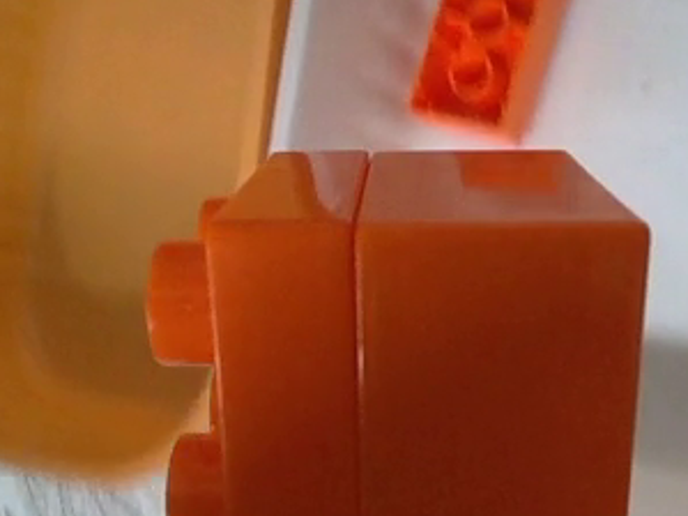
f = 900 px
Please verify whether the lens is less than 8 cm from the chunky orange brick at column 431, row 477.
yes
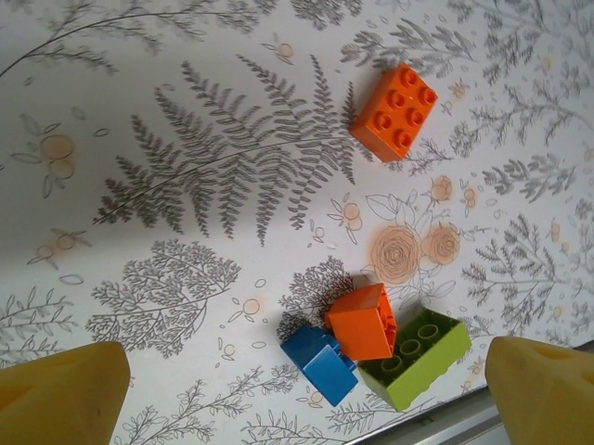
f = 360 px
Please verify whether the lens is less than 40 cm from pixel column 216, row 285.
yes
